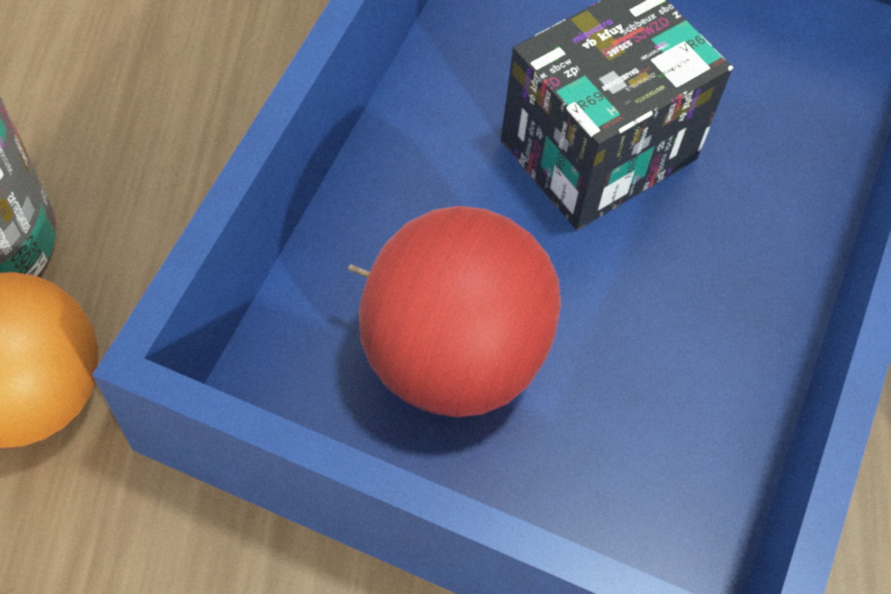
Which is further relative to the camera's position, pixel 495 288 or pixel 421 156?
pixel 421 156

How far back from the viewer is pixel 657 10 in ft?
1.71

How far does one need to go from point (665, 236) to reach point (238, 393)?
0.666 ft

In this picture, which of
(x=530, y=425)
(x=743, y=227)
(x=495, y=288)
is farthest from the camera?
(x=743, y=227)

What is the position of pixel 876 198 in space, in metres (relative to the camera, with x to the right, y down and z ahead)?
(0.192, -0.044, 0.537)

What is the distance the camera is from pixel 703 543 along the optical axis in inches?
18.96

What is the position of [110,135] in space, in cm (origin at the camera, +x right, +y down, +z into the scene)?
(-15.7, -7.6, 56.6)

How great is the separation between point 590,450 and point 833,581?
0.355ft

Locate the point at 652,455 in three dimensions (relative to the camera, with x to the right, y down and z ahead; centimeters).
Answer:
(8.5, 6.5, 49.8)

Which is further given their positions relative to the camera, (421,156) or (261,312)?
(421,156)

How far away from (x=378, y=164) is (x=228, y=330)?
109 millimetres

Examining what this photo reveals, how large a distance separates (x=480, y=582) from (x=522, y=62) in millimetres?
215

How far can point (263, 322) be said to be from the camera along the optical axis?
0.52 m

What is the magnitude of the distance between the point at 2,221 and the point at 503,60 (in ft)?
0.81

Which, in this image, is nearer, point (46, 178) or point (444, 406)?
point (444, 406)

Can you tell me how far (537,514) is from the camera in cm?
48.5

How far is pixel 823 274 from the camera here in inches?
21.34

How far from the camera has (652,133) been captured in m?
0.51

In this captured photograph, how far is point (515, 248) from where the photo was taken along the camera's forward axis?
45.3 centimetres

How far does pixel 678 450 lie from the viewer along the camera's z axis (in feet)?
1.64

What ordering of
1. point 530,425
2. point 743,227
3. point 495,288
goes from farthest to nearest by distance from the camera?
point 743,227 → point 530,425 → point 495,288

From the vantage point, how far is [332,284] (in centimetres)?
53.0

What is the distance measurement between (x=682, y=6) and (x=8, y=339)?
1.199 feet
